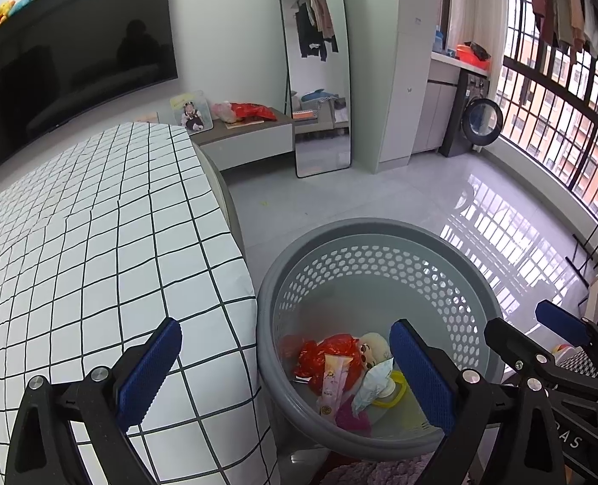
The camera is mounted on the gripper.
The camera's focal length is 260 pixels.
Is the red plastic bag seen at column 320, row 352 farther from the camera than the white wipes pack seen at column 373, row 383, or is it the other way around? The red plastic bag.
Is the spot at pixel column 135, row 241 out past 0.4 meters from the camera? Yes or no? No.
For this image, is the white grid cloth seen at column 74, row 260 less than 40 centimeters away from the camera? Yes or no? Yes.
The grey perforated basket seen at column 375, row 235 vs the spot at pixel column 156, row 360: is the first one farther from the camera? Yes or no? Yes.
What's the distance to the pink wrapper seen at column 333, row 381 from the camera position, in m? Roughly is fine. 0.33 meters.
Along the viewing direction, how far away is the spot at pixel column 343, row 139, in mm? 1601 millimeters.
